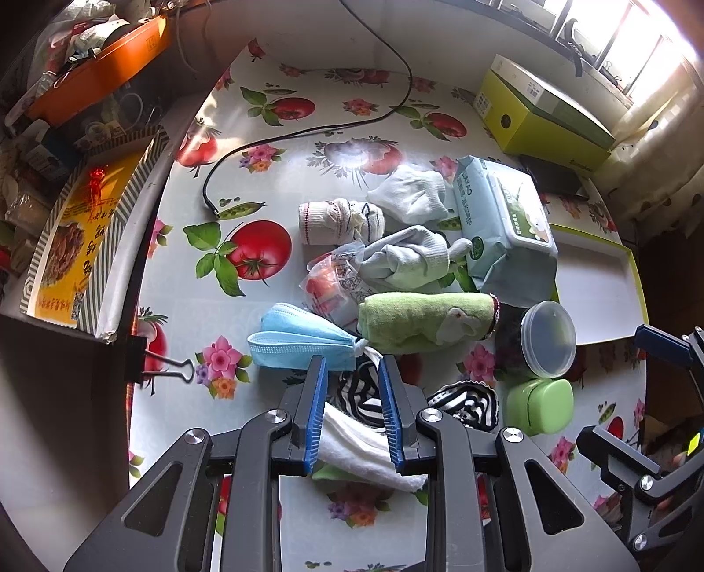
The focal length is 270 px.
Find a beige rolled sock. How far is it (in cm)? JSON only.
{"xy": [339, 218], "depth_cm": 23.0}
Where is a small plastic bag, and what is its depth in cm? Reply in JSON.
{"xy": [330, 286], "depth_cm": 22.0}
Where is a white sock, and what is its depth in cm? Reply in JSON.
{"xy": [409, 194], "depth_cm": 24.9}
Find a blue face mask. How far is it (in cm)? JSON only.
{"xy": [304, 339], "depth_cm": 20.2}
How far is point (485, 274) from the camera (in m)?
0.242
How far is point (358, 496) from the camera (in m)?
0.193
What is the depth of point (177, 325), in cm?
22.8
